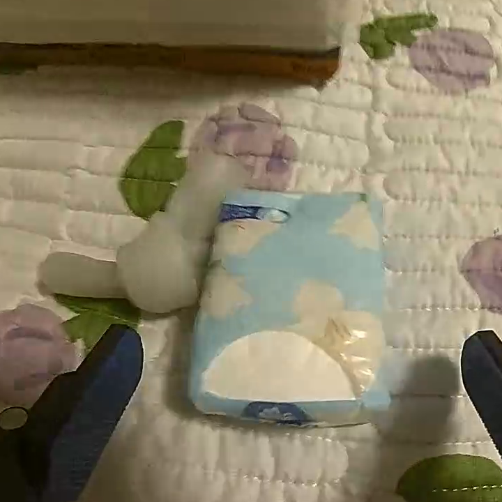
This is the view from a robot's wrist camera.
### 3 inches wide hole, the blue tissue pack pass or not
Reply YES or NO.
YES

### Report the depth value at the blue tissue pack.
4.2 inches

